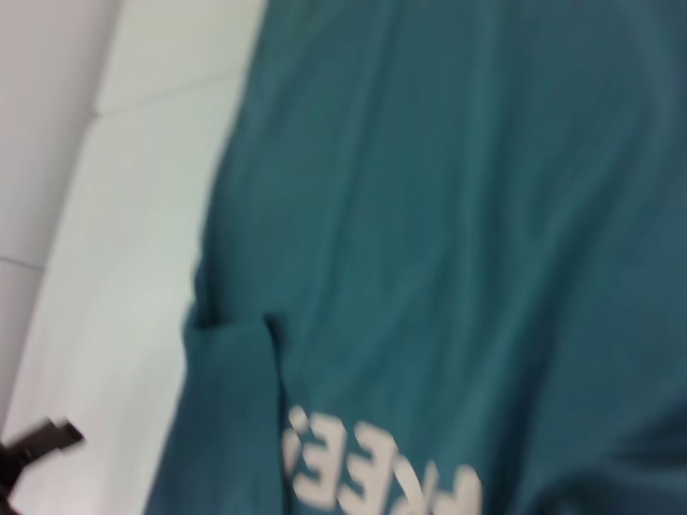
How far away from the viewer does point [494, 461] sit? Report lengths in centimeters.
approx. 32.3 cm
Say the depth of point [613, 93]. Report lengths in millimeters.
approx. 344 mm
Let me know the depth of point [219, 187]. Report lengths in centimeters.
approx. 57.3 cm
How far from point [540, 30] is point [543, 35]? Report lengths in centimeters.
approx. 0.5 cm
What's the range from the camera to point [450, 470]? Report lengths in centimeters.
approx. 34.0 cm
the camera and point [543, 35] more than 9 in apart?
yes
